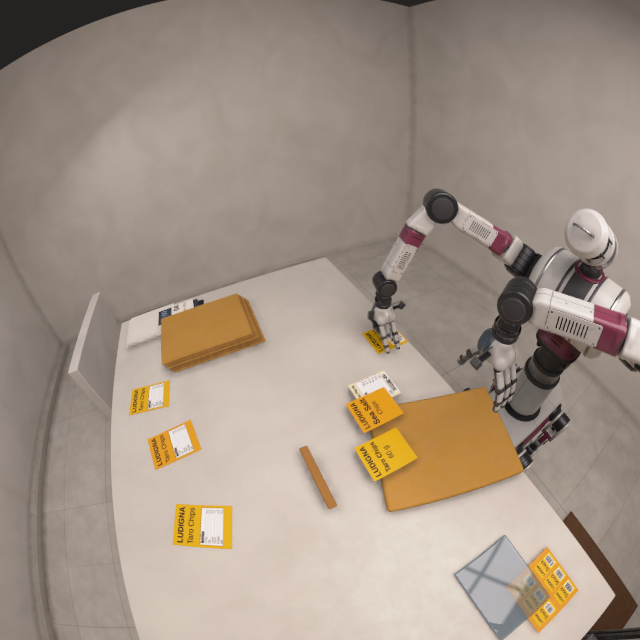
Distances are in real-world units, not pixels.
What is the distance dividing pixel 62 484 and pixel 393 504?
216.2 centimetres

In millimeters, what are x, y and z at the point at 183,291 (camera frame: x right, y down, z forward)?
(-1367, -286, 2763)

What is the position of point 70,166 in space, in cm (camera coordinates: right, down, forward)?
(-203.5, -125.2, 159.2)

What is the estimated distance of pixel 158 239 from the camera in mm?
2353

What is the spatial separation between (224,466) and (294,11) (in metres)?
3.144

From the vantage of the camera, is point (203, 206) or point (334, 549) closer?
point (334, 549)

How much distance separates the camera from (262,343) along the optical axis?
3.902 ft

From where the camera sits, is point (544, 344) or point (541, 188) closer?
point (544, 344)

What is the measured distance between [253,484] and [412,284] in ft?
7.790

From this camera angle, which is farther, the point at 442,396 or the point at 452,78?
the point at 452,78

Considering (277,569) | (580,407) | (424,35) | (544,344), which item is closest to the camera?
(277,569)

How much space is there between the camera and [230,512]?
0.680m

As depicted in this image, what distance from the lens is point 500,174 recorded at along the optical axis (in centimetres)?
197.4

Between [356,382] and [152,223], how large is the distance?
2.299 metres

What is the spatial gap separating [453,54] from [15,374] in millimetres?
4648

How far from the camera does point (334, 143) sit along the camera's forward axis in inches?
98.39

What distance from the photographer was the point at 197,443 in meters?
0.850

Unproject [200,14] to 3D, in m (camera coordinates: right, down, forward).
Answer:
(-0.935, -2.391, 1.303)

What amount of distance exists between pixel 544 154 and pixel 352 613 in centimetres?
269.6

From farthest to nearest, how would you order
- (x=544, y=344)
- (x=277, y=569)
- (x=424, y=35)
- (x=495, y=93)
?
(x=424, y=35), (x=495, y=93), (x=544, y=344), (x=277, y=569)

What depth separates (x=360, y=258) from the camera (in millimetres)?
3133

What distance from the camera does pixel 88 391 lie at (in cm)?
141.2

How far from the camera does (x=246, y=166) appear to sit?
232.1cm
